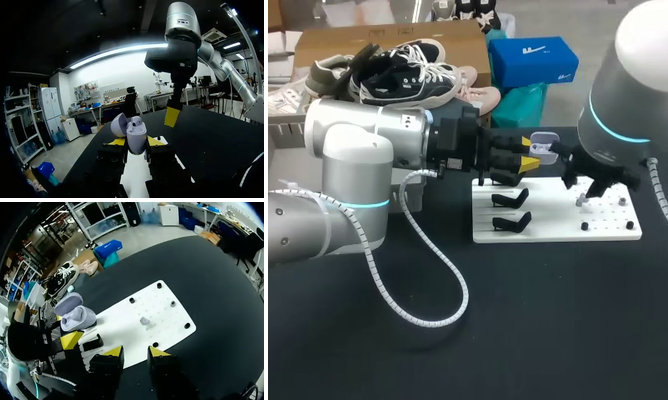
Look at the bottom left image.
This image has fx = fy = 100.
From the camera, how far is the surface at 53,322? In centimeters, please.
Roughly 11.6 centimeters.
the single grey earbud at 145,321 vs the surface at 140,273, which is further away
The surface at 140,273.
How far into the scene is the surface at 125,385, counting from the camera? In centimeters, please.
Roughly 16.7 centimeters.
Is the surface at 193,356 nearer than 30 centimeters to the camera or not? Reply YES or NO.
YES.
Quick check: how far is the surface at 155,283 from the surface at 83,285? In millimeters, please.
Roughly 282 millimeters.
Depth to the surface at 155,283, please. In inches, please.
Roughly 10.2 inches.
